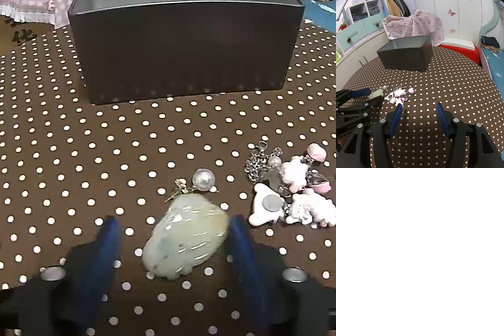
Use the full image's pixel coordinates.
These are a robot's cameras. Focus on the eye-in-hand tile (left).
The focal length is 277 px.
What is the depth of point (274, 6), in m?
0.139
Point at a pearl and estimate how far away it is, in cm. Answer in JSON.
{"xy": [203, 178], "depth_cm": 13.7}
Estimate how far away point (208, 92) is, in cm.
18.9
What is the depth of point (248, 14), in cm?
14.3
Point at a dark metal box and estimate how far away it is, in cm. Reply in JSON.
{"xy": [184, 32], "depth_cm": 14.9}
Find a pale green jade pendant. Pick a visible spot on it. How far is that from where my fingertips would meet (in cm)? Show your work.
Where the fingertips would meet: at (175, 225), depth ≈ 13.1 cm
Pale green jade pendant: at (185, 243), depth ≈ 11.2 cm
Forward = object depth − fingertip depth = 11.2 − 13.1 = -1.9 cm
Right of the fingertips ≈ 0.4 cm
Down from the fingertips ≈ 0.3 cm
Straight-line distance = √(forward² + right² + down²) = √((-1.9)² + 0.4² + 0.3²) = 2.0 cm
